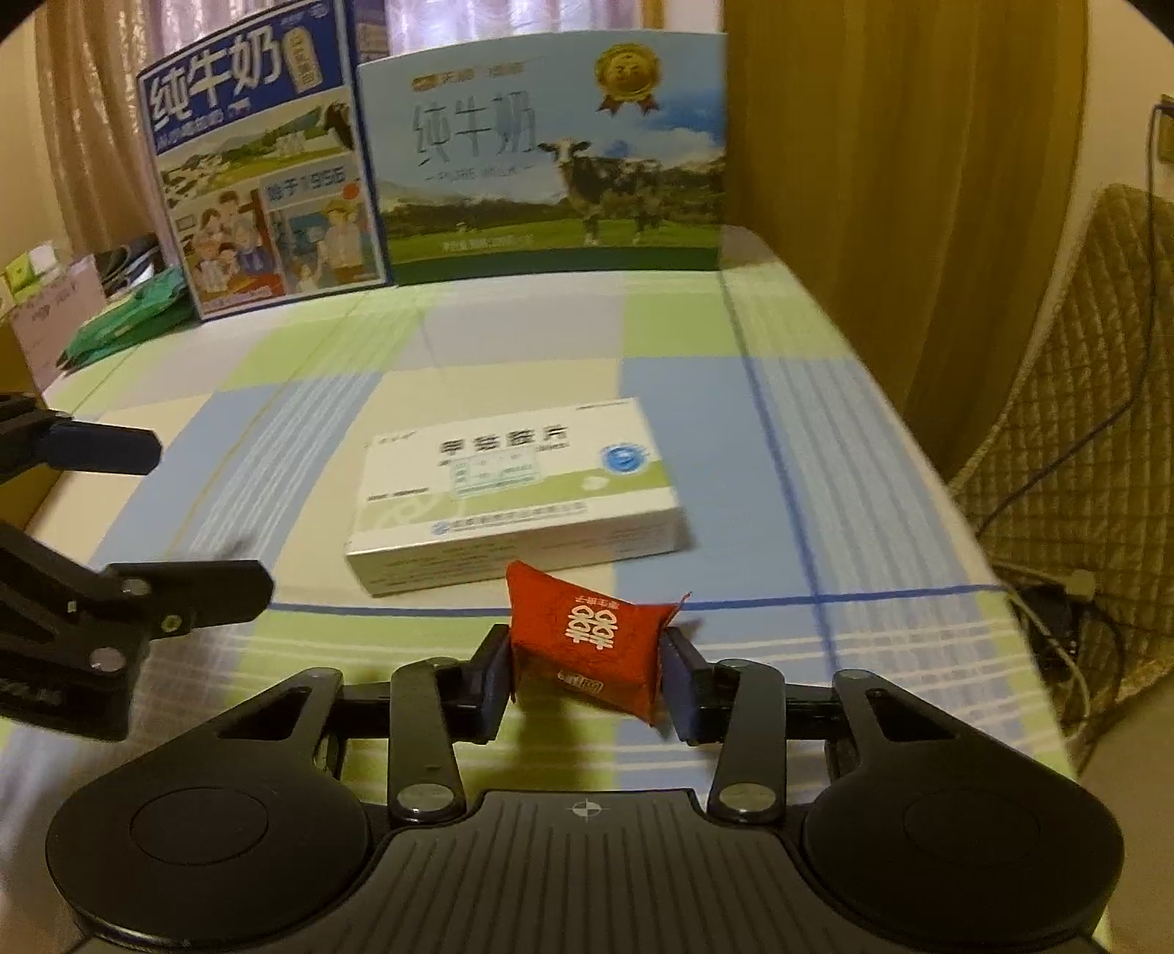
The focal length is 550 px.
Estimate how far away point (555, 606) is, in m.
0.14
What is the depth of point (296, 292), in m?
0.43
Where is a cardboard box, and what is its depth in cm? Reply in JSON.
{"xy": [556, 488], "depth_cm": 20.3}
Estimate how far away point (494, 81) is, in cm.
30.8
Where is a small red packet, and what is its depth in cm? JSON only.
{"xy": [588, 641], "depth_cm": 13.6}
